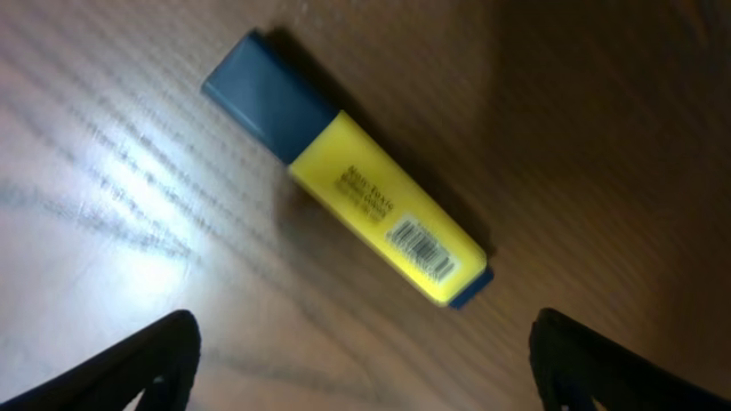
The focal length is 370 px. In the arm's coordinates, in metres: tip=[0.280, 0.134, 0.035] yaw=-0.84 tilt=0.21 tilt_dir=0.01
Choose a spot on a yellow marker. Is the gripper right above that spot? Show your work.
Yellow marker: pixel (344, 169)
Where the gripper would land: (344, 261)
Offset right in the image ≈ -0.001 m
Offset up in the image ≈ 0.039 m
Image right, in the arm's axes = (cos(yaw), sin(yaw)) = (cos(-0.84), sin(-0.84)) = (0.667, -0.745)
Image up, in the arm's axes = (-sin(yaw), cos(yaw)) = (0.745, 0.667)
Move = offset right · image right + offset up · image up = -0.001 · (0.667, -0.745) + 0.039 · (0.745, 0.667) = (0.028, 0.027) m
Goal = tip + move = (0.280, 0.134) + (0.028, 0.027) = (0.308, 0.161) m
Distance to move = √(0.028² + 0.027²) = 0.039 m
Lined up (within 0.02 m)? 0.039 ≥ 0.02, so no
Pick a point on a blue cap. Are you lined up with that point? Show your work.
Blue cap: pixel (263, 93)
Where the gripper would land: (344, 261)
Offset right in the image ≈ -0.024 m
Offset up in the image ≈ 0.062 m
Image right, in the arm's axes = (cos(yaw), sin(yaw)) = (cos(-0.84), sin(-0.84)) = (0.667, -0.745)
Image up, in the arm's axes = (-sin(yaw), cos(yaw)) = (0.745, 0.667)
Move = offset right · image right + offset up · image up = -0.024 · (0.667, -0.745) + 0.062 · (0.745, 0.667) = (0.030, 0.059) m
Goal = tip + move = (0.280, 0.134) + (0.030, 0.059) = (0.310, 0.193) m
Distance to move = √(0.030² + 0.059²) = 0.066 m
Lined up (within 0.02 m)? 0.066 ≥ 0.02, so no
